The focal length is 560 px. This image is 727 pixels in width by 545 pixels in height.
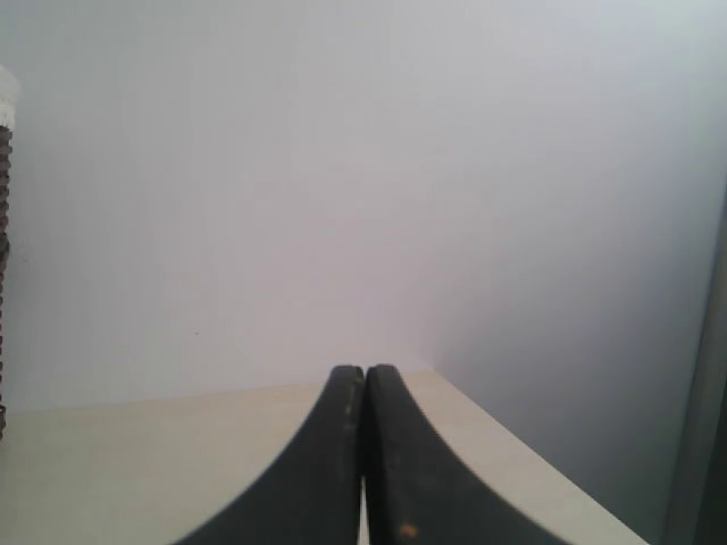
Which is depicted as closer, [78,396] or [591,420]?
[78,396]

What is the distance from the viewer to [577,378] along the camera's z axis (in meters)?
0.86

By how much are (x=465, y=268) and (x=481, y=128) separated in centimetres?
18.7

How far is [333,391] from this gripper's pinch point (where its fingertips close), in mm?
20

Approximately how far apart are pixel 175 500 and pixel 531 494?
1.027 ft

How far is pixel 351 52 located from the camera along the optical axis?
0.66m

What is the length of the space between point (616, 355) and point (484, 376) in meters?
0.23

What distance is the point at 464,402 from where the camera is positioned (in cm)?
68.2

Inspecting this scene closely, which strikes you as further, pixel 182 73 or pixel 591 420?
pixel 591 420

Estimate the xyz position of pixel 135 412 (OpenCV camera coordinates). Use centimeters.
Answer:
(-25.2, 18.1, 62.8)

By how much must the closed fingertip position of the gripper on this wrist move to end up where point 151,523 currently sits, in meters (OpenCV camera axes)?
(-0.169, 0.190, 0.336)

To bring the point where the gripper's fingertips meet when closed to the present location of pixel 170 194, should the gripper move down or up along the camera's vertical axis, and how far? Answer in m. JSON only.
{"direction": "up", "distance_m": 0.094}

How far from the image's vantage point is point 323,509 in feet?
0.22

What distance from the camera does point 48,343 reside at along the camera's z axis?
62.0 cm

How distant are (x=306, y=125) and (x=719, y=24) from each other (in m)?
0.63

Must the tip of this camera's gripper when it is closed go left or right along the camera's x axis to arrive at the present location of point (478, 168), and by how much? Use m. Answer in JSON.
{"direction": "right", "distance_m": 0.155}

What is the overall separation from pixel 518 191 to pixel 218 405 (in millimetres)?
475

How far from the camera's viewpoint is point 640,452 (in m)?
0.93

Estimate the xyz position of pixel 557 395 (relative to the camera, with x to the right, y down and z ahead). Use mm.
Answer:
(296, 222, 856)

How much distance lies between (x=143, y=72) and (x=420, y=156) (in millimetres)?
334

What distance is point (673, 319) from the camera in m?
0.90

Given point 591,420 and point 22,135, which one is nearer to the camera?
point 22,135

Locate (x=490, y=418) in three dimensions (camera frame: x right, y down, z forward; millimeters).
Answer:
(147, 194, 647)

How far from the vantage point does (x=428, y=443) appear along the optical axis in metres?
0.09

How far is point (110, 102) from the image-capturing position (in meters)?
0.59
